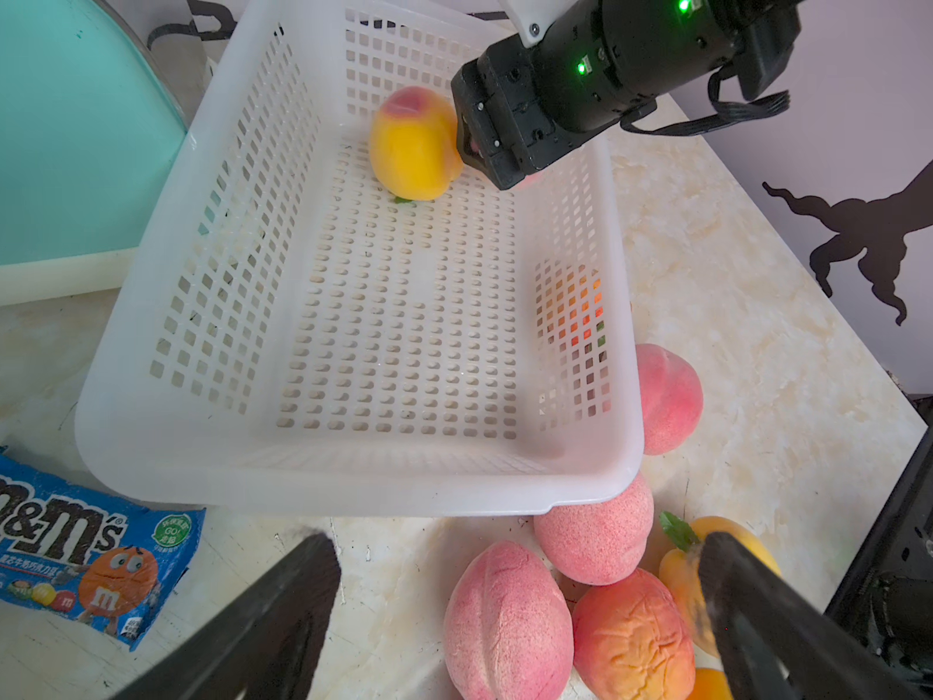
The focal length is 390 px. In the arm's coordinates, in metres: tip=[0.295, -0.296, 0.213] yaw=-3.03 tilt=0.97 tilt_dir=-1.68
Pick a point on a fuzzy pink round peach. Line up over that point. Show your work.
Fuzzy pink round peach: pixel (507, 620)
Spot straight below the gripper: (423, 549)
Gap right in the image ≈ 0.040 m
Gap up in the image ≈ -0.031 m
Image right, in the arm's axes = (cos(yaw), sin(yaw)) = (cos(-3.03), sin(-3.03)) = (-0.994, -0.111)
Image up, in the arm's axes = (-sin(yaw), cos(yaw)) = (0.111, -0.994)
Move = gap right × image right + gap up × image up = 0.040 × (-0.994, -0.111) + (-0.031) × (0.111, -0.994) = (-0.043, 0.026) m
Goal = tip + move = (0.295, -0.296) + (-0.043, 0.026) = (0.252, -0.270) m
Distance to move = √((-0.043)² + 0.026²) = 0.050 m
Lined up already (within 0.02 m)? 0.050 ≥ 0.02, so no
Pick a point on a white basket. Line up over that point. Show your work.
White basket: pixel (355, 353)
Spot straight below the gripper: (423, 549)
Gap right in the image ≈ -0.063 m
Gap up in the image ≈ 0.122 m
Image right, in the arm's axes = (cos(yaw), sin(yaw)) = (cos(-3.03), sin(-3.03)) = (-0.994, -0.111)
Image up, in the arm's axes = (-sin(yaw), cos(yaw)) = (0.111, -0.994)
Move = gap right × image right + gap up × image up = -0.063 × (-0.994, -0.111) + 0.122 × (0.111, -0.994) = (0.076, -0.114) m
Goal = tip + move = (0.295, -0.296) + (0.076, -0.114) = (0.371, -0.410) m
Distance to move = √(0.076² + (-0.114)²) = 0.137 m
Lined up already (within 0.02 m)? 0.137 ≥ 0.02, so no
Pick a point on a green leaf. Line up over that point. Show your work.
Green leaf: pixel (674, 526)
Spot straight below the gripper: (423, 549)
Gap right in the image ≈ 0.188 m
Gap up in the image ≈ 0.014 m
Image right, in the arm's axes = (cos(yaw), sin(yaw)) = (cos(-3.03), sin(-3.03)) = (-0.994, -0.111)
Image up, in the arm's axes = (-sin(yaw), cos(yaw)) = (0.111, -0.994)
Move = gap right × image right + gap up × image up = 0.188 × (-0.994, -0.111) + 0.014 × (0.111, -0.994) = (-0.185, -0.035) m
Goal = tip + move = (0.295, -0.296) + (-0.185, -0.035) = (0.110, -0.331) m
Distance to move = √((-0.185)² + (-0.035)²) = 0.188 m
Lined up already (within 0.02 m)? 0.188 ≥ 0.02, so no
